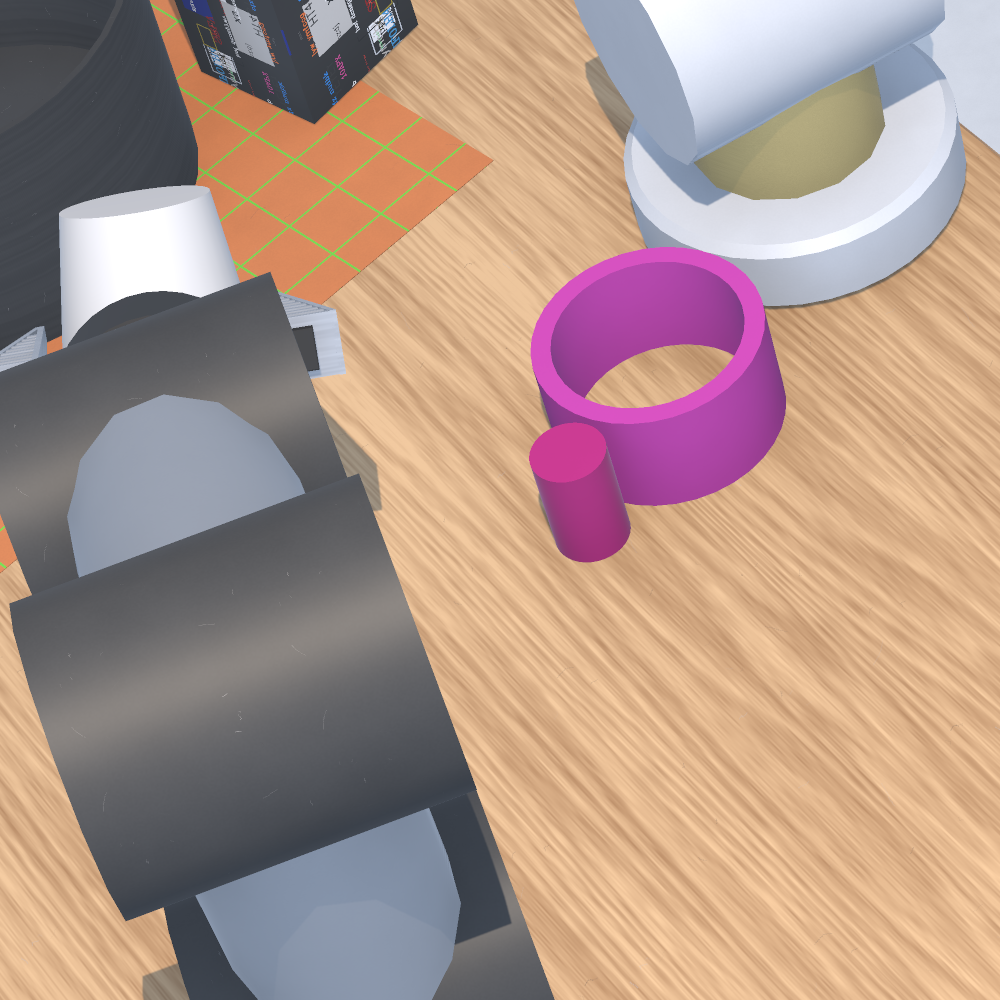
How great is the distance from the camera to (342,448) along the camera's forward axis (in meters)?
1.725

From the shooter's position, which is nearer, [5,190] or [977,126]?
[5,190]

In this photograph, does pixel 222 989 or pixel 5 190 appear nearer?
pixel 222 989

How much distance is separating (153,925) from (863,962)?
0.266 metres

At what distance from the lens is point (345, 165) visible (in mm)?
1832

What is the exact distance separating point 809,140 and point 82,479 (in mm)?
475

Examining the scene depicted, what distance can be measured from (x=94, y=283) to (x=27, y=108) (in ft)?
0.953

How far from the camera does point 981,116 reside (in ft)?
9.734

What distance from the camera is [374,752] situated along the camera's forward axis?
3.809 ft

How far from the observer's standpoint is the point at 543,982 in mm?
1300

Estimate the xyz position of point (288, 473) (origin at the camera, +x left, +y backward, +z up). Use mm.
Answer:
(64, -1301, 8)

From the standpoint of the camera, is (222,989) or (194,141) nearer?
(222,989)

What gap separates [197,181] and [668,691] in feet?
1.211

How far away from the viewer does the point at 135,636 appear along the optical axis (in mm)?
1160

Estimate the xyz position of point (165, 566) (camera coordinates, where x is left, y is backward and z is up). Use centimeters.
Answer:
(9.1, -117.8, -1.8)

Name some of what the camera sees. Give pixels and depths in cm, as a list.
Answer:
- cylinder (580, 492): 162.8 cm

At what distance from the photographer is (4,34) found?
6.296 feet

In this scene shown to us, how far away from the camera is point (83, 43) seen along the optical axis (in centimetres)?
190.9
